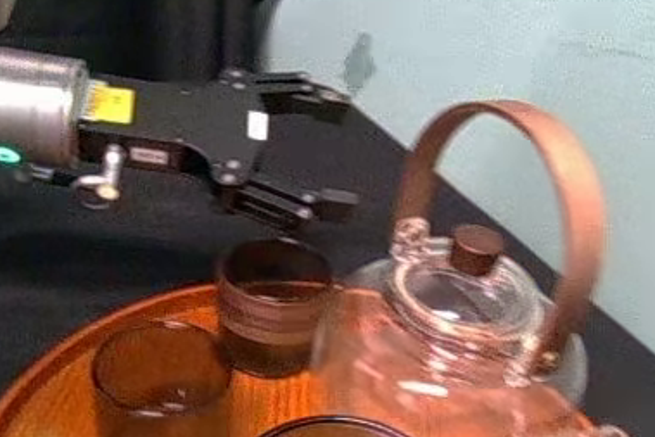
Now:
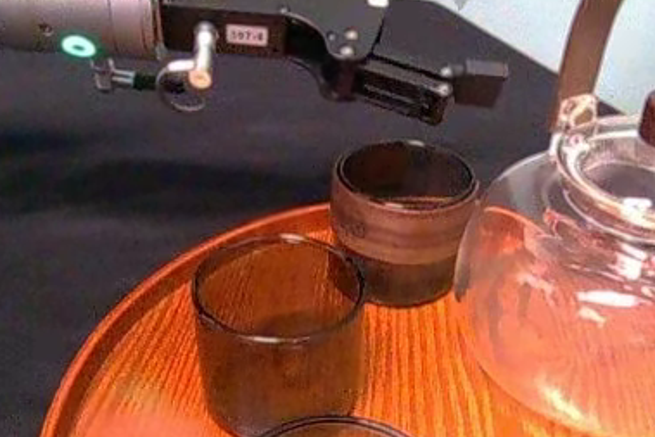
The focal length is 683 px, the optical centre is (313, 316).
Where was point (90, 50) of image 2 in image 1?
[15, 158]
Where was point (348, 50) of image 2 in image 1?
[230, 177]
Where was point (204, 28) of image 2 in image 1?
[113, 149]
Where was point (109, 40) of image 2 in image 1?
[32, 153]
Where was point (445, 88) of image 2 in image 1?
[305, 212]
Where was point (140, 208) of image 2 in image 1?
[47, 279]
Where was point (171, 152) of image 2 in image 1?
[77, 227]
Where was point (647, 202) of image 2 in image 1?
[451, 315]
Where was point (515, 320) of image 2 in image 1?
[361, 392]
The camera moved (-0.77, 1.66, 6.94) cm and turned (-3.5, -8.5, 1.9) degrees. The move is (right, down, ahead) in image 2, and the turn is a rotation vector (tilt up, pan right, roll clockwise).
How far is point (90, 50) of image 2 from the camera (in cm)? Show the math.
In image 1: (15, 158)
Lens distortion: small
With the camera's turn undone = (15, 158) rotated by (3.5, 8.5, -1.9) degrees = (120, 131)
Shift in y = 131 − 50 = 81 px
Pixels from centre = 131 − 316 = -185 px
Depth = (focal length × move down − pixels from centre × move ahead) ÷ shift = (683 × 1.66 − (-185) × 6.94) ÷ 81 = (1133.78 − (-1283.9)) ÷ 81 = 2417.68 ÷ 81 = 29.8 cm
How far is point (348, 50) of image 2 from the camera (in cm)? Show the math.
In image 1: (230, 177)
Lens distortion: small
With the camera's turn undone = (230, 177) rotated by (3.5, 8.5, -1.9) degrees = (326, 135)
Shift in y = 135 − 50 = 85 px
Pixels from centre = 135 − 316 = -181 px
Depth = (focal length × move down − pixels from centre × move ahead) ÷ shift = (683 × 1.66 − (-181) × 6.94) ÷ 85 = (1133.78 − (-1256.14)) ÷ 85 = 2389.92 ÷ 85 = 28.1 cm
